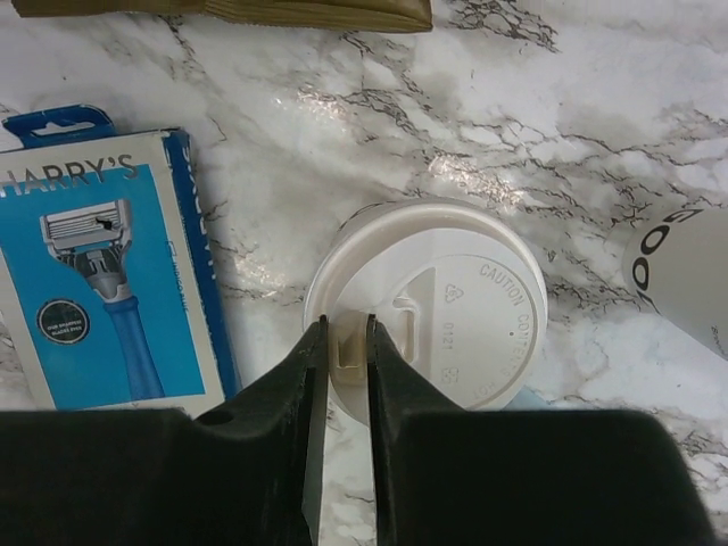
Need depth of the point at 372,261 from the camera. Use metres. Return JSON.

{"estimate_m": 0.138}

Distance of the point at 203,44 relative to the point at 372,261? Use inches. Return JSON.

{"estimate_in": 7.3}

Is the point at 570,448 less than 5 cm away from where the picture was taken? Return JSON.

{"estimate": true}

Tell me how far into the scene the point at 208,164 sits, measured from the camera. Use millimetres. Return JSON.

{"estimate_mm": 259}

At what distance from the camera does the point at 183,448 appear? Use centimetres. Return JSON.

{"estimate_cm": 3.8}

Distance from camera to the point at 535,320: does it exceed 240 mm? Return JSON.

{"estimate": false}

